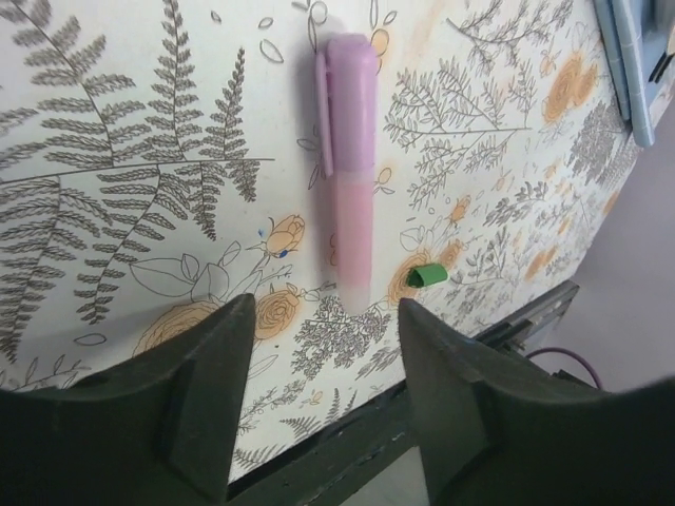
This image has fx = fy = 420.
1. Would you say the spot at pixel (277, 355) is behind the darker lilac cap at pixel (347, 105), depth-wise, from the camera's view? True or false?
True
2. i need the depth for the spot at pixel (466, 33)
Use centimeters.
18.3
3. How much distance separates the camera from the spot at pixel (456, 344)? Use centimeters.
9.8
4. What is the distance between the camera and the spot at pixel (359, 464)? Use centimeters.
36.9
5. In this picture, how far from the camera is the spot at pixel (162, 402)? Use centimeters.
6.9
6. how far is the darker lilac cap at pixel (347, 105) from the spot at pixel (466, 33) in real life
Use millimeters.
89
